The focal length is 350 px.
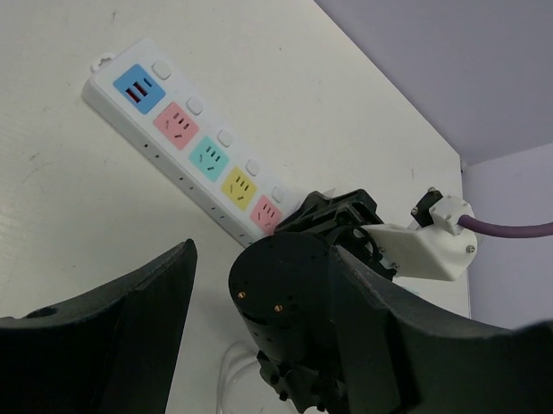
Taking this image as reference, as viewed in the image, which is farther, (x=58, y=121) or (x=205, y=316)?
(x=205, y=316)

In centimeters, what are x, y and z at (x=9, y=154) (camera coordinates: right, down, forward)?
(-19.4, -3.8, 25.0)

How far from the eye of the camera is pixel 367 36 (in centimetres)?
60.5

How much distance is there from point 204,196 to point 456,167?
2.393 ft

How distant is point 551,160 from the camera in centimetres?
78.7

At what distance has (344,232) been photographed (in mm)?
272

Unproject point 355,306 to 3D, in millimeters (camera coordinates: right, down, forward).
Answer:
(23, 29, 103)

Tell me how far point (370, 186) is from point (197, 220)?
32.4 cm

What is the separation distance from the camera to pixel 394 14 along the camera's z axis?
562mm

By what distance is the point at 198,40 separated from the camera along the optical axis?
1.269 feet

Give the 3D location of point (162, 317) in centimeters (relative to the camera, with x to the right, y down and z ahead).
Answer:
(-3.5, 3.4, 10.7)

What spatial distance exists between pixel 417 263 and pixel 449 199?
5.2 cm

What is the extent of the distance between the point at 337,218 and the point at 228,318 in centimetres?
15.4

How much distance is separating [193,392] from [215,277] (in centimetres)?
10.4

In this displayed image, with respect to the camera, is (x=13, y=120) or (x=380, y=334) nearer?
(x=380, y=334)

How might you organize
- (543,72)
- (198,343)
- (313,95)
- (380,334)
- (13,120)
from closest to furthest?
(380,334) < (13,120) < (198,343) < (313,95) < (543,72)

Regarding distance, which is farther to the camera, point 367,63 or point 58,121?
point 367,63

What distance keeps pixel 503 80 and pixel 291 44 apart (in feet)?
1.399

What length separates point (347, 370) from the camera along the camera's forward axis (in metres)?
0.112

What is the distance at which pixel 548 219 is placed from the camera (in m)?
0.752

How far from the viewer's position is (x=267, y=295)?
17.1 cm

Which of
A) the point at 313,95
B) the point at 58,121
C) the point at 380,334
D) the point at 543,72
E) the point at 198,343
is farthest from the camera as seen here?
the point at 543,72

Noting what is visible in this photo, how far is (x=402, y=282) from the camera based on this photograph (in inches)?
22.75
